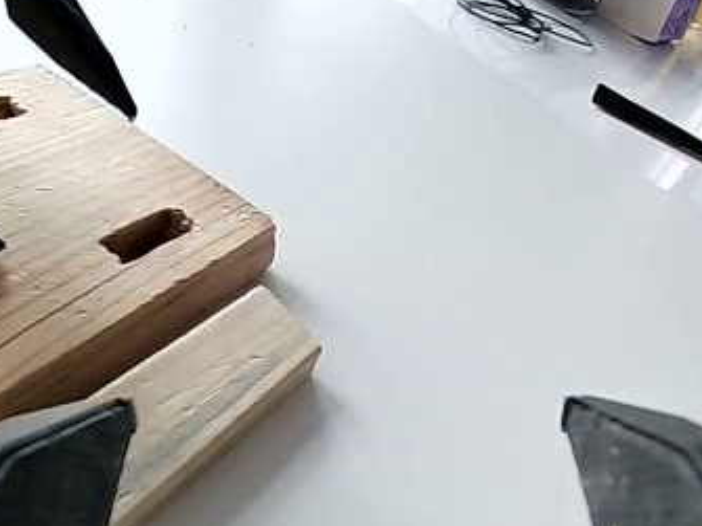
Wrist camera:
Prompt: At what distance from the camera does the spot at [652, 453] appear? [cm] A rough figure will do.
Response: 7 centimeters

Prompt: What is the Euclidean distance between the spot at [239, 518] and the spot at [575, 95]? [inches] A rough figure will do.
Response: 20 inches

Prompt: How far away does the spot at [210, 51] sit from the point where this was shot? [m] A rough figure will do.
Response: 0.42 meters

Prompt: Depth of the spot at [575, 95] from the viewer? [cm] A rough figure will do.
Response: 59 centimeters

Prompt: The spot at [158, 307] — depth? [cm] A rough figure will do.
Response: 21 centimeters

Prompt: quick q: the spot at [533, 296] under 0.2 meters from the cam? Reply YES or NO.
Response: NO

